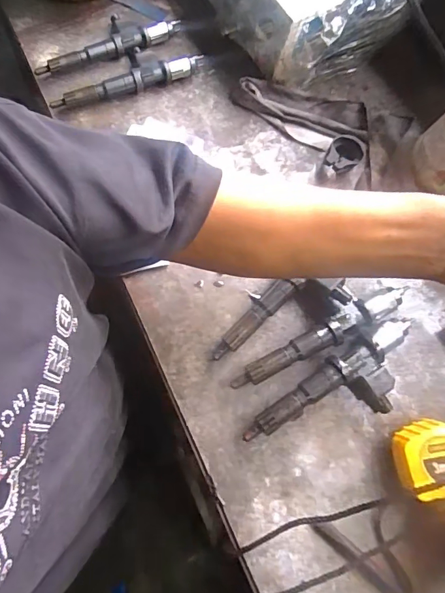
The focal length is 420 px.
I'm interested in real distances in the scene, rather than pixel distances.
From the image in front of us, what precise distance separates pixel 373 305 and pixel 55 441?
1.125ft

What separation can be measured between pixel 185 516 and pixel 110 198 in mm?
1292

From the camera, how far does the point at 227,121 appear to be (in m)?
0.529

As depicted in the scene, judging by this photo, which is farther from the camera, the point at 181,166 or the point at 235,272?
the point at 235,272

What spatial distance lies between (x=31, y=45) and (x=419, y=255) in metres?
0.567

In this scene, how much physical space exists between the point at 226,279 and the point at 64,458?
25.5 cm

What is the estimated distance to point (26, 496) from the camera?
256 millimetres

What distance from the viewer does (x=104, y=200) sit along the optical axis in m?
0.262

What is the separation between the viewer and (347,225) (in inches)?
12.14

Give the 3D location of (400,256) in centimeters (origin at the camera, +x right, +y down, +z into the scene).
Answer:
(11.7, -3.3, 31.1)

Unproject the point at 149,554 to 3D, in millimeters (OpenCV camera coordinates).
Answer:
(-228, 705, 1324)

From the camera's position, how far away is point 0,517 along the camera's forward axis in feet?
0.762

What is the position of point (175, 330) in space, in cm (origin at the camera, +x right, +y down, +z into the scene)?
(-5.7, 3.1, 47.1)

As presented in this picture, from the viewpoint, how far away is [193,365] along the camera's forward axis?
18.42 inches

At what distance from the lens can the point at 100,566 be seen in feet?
4.367

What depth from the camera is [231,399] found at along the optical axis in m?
0.469

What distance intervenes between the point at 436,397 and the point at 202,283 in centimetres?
26.6

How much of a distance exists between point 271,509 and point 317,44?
0.514 metres

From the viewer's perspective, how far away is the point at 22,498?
253 millimetres

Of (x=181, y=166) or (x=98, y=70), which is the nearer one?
(x=181, y=166)

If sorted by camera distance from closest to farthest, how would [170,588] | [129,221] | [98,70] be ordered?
[129,221]
[98,70]
[170,588]

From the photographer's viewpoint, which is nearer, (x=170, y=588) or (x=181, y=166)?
(x=181, y=166)

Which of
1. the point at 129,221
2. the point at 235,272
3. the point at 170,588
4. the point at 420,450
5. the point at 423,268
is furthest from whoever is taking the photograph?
the point at 170,588
